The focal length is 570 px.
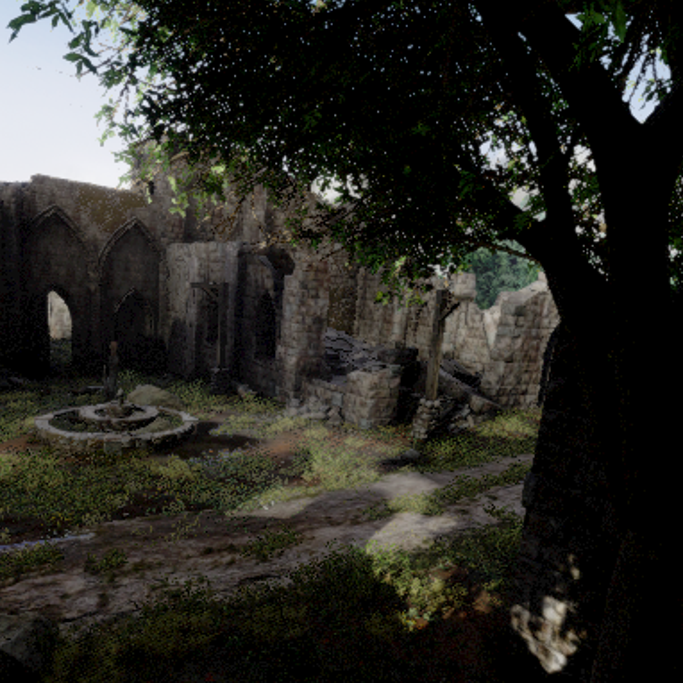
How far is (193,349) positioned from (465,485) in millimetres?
20240

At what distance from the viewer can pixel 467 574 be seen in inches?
378

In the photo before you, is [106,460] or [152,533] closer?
[152,533]

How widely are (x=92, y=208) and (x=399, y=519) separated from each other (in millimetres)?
26831

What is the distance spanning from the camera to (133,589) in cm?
866

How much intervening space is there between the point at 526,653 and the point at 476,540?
3826 millimetres

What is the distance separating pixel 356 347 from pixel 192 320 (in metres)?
9.46

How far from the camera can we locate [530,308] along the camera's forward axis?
23.4 meters

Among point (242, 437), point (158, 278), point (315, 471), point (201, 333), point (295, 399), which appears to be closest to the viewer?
point (315, 471)

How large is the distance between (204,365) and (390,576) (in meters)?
23.1

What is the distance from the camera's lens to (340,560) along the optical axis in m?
9.55

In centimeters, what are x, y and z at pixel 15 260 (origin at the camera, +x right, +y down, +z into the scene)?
(-1554, -378, 2933)

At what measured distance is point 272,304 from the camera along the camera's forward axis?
84.6 ft

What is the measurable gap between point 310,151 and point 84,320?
31.9m

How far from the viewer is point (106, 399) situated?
21675 mm

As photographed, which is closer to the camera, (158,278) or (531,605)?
(531,605)

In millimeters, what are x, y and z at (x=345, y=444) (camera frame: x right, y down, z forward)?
(161, 3059, 16776)

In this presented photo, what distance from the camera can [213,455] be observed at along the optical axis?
15470 millimetres

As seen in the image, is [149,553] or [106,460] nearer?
[149,553]

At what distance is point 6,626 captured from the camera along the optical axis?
24.1ft

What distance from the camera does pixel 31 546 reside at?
9.87 meters

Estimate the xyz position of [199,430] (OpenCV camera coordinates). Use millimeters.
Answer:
(-4360, 2776, 17955)

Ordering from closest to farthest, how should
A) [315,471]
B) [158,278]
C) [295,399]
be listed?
[315,471]
[295,399]
[158,278]
